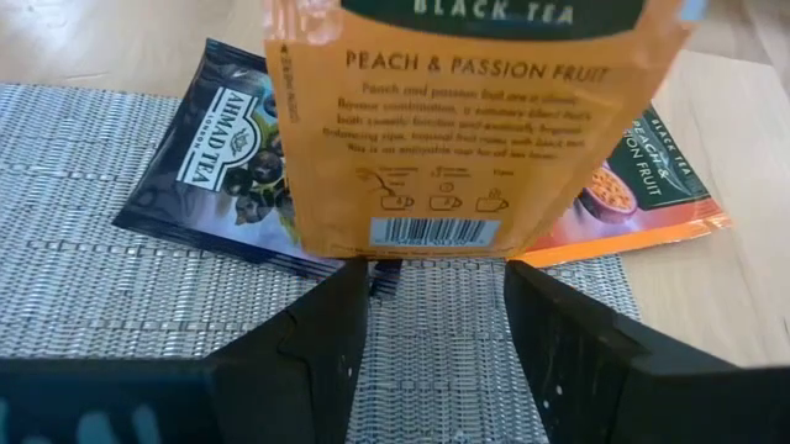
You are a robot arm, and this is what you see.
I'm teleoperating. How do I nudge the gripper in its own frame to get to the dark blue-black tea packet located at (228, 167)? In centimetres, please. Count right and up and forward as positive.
-5.8, 3.1, 1.7
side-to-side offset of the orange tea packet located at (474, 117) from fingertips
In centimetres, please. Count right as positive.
0.3
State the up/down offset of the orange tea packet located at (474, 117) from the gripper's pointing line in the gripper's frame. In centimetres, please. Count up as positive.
4.9
